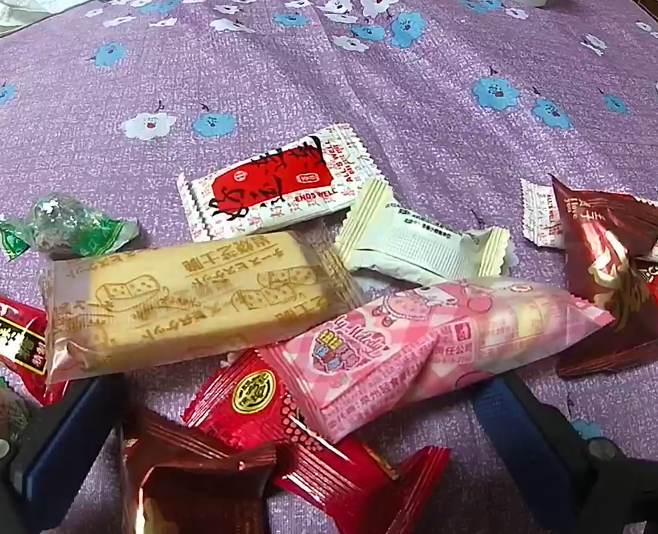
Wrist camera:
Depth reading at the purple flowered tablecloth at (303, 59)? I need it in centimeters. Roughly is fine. 20 centimetres.
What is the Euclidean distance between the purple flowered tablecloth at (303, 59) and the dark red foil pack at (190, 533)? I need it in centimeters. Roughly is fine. 21 centimetres.
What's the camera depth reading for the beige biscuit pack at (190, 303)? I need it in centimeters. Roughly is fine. 10 centimetres.
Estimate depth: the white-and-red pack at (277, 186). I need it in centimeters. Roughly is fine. 14 centimetres.
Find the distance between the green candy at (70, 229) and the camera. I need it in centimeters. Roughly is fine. 12 centimetres.
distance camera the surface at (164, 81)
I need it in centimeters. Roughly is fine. 19 centimetres.
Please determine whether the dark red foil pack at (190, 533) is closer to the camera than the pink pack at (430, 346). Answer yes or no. Yes.
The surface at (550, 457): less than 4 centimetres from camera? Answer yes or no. No.
